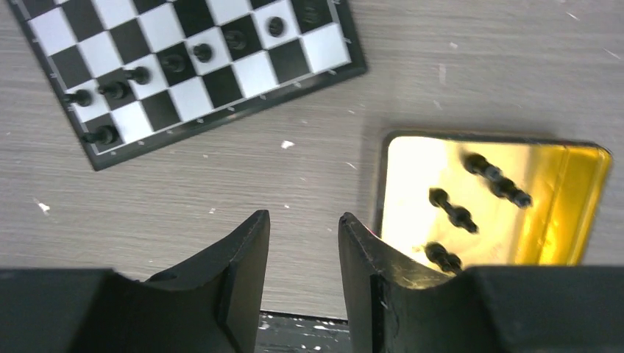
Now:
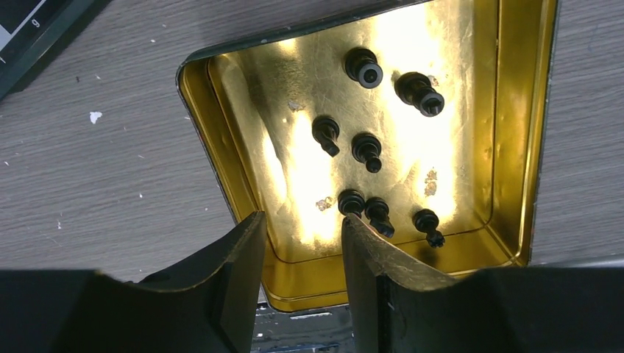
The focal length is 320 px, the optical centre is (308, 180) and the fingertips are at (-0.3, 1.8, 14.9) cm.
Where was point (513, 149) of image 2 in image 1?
[560, 246]
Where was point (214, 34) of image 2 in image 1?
[391, 120]
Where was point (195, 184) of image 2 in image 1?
[331, 209]
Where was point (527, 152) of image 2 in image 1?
[572, 251]
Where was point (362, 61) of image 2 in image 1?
[485, 163]
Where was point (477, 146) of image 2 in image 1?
[534, 237]
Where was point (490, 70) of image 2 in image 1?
[552, 190]
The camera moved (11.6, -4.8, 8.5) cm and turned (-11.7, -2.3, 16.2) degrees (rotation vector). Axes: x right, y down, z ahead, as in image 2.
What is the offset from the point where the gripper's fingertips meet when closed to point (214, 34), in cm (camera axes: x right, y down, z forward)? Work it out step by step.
In image 1: (391, 120)
Lens distortion: small
With the camera's turn undone = (391, 120) rotated by (11.7, 2.3, -16.2) degrees = (380, 23)
Parallax in x = 380 - 214 = 166 px
Pixels from centre = 380 - 308 = 72 px
Depth = (focal length * move right - pixels from centre * move ahead) / parallax = (320 * 11.6 - 72 * 8.5) / 166 = (3712 - 612) / 166 = 3100 / 166 = 18.7 cm
Right of the camera = (x - centre x) * depth / focal length = (214 - 308) * 18.7 / 320 = -5.5 cm
Down from the camera = (y - centre y) * depth / focal length = (34 - 180) * 18.7 / 320 = -8.5 cm
Offset = (right, down, depth) - fingertips = (-5.5, -8.5, 18.7) - (-0.3, 1.8, 14.9) = (-5.2, -10.3, 3.8) cm
If I closed now, would that point be between the fingertips? no
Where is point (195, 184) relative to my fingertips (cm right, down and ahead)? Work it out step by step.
In image 1: (331, 209)
Lens distortion: small
With the camera's turn undone = (331, 209) rotated by (11.7, 2.3, -16.2) degrees = (342, 135)
Parallax in x = 342 - 195 = 147 px
Pixels from centre = 342 - 308 = 34 px
Depth = (focal length * move right - pixels from centre * move ahead) / parallax = (320 * 11.6 - 34 * 8.5) / 147 = (3712 - 289) / 147 = 3423 / 147 = 23.3 cm
Right of the camera = (x - centre x) * depth / focal length = (195 - 308) * 23.3 / 320 = -8.2 cm
Down from the camera = (y - centre y) * depth / focal length = (184 - 180) * 23.3 / 320 = 0.3 cm
Offset = (right, down, depth) - fingertips = (-8.2, 0.3, 23.3) - (-0.3, 1.8, 14.9) = (-7.9, -1.5, 8.4) cm
If I closed now, would that point be between the fingertips? no
